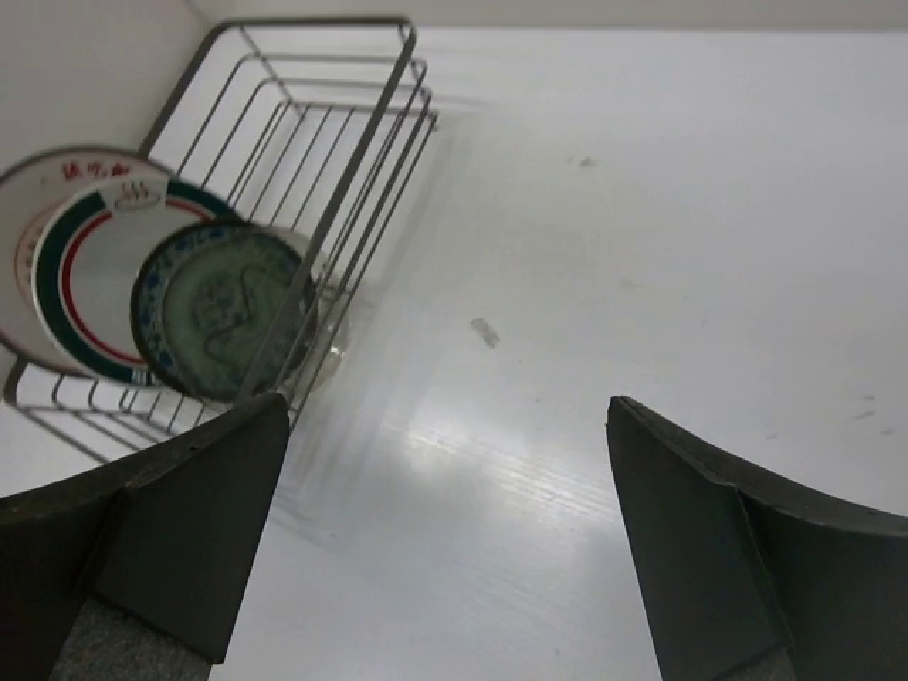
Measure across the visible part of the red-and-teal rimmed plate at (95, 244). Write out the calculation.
Real size ~ 15.9 cm
Opposite edges: (73, 361), (163, 179)
Size in the image = sqrt((163 - 73)**2 + (361 - 179)**2) = 203 px
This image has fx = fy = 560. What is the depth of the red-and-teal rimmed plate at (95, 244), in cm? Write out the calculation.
Depth = focal length * real size / size in the image = 560 * 15.9 / 203 = 43.9 cm
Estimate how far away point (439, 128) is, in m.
0.54
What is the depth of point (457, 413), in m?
0.43
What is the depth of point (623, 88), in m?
0.48
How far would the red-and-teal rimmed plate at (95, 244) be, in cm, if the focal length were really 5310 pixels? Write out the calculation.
Depth = focal length * real size / size in the image = 5310 * 15.9 / 203 = 415.9 cm
